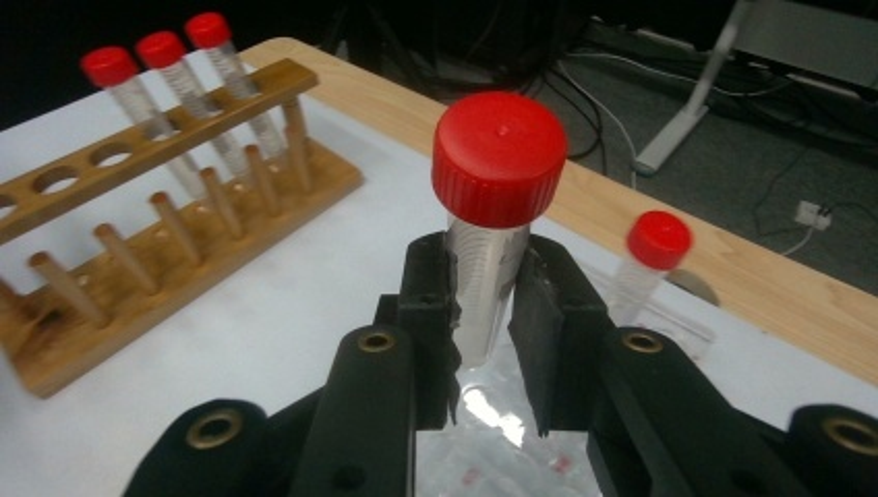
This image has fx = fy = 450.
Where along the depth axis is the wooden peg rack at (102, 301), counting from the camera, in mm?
272 millimeters.

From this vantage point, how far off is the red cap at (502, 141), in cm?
6 centimeters.

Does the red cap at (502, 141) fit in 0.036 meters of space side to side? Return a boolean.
True

